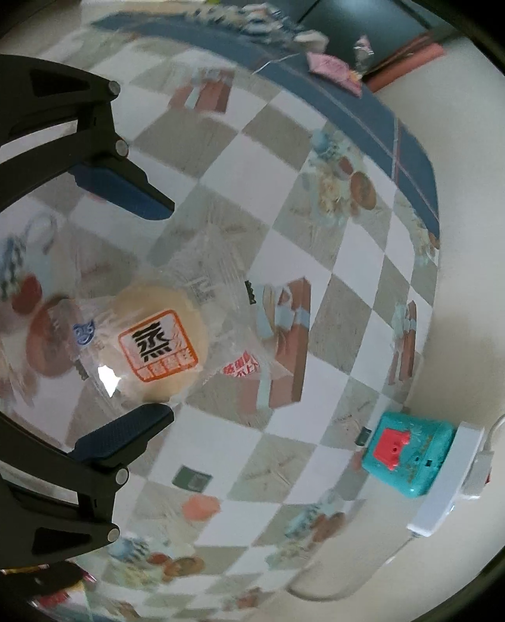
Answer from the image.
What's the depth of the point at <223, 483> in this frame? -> 6 inches
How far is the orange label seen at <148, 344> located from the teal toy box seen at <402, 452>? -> 9 inches
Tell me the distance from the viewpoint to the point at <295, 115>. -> 7 inches
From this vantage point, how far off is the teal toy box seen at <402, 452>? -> 7 inches
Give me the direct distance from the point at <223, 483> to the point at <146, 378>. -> 4 inches
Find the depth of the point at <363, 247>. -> 8 inches
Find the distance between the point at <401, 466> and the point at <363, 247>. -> 9 inches
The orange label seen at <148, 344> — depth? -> 4 inches
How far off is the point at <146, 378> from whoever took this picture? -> 4 inches
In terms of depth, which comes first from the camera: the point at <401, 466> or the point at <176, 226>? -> the point at <176, 226>
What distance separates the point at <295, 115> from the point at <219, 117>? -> 4 inches
